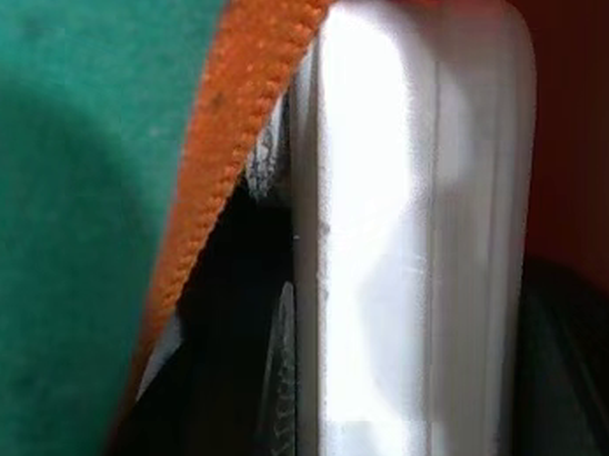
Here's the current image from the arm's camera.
Question: Give a pixel on a white box, and its distance along the optical axis in cm.
Answer: (x=413, y=314), 7.4cm

Question: Report the depth value at point (x=304, y=288). Reply in plain English.
Answer: Judging by eye, point (x=304, y=288) is 7.7cm from the camera.

